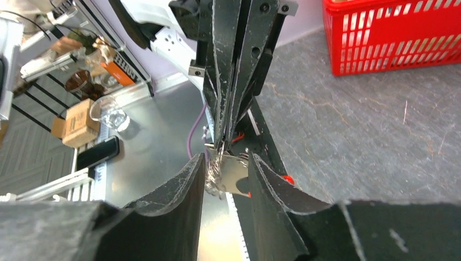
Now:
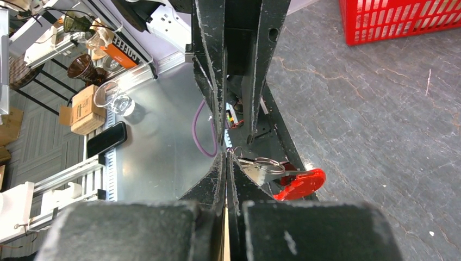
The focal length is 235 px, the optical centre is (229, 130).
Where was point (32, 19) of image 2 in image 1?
[42, 34]
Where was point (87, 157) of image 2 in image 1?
[76, 170]
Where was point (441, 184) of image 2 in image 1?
hidden
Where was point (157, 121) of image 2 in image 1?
[151, 137]
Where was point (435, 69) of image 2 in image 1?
[411, 101]
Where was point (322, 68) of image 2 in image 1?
[310, 95]
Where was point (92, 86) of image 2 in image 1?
[88, 100]
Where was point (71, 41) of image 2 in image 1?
[70, 57]
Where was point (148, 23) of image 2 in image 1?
[151, 42]
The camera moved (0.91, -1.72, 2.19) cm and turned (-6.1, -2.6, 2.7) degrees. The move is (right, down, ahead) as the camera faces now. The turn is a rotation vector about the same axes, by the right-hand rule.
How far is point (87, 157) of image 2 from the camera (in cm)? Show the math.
Match in image 1: (76, 170)
Lens distortion: small
Without the rotation = (76, 170) rotated by (6.1, 2.6, -2.7) degrees = (94, 150)
Parallax in x = 94 - 87 = 7 px, too small to triangulate
Estimated depth ≈ 72.6 cm
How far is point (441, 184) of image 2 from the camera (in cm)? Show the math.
Match in image 1: hidden, so can't triangulate
Estimated depth ≈ 42.0 cm
